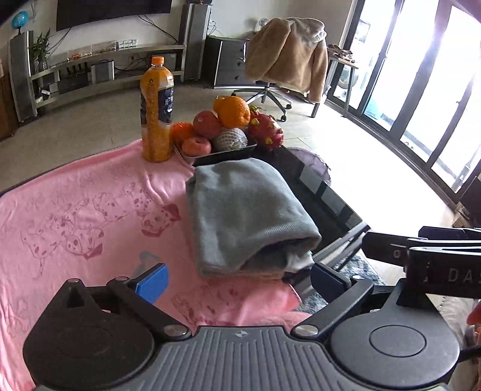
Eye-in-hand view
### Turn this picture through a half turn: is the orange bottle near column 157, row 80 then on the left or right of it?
right

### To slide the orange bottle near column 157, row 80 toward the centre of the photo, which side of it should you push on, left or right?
left

